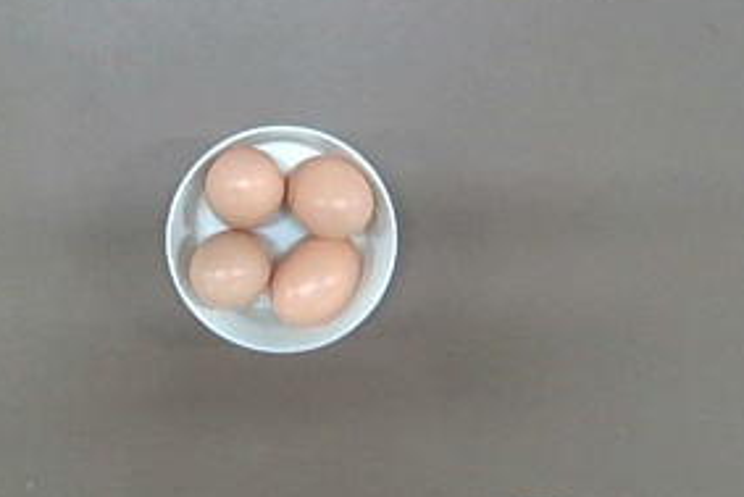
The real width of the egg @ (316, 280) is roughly 4.6 centimetres.
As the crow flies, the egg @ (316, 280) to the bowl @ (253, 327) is 4.5 centimetres.
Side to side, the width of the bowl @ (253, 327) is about 12.0 centimetres.
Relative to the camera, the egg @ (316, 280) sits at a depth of 52.6 centimetres.
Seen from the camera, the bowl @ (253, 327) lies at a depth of 54.1 centimetres.
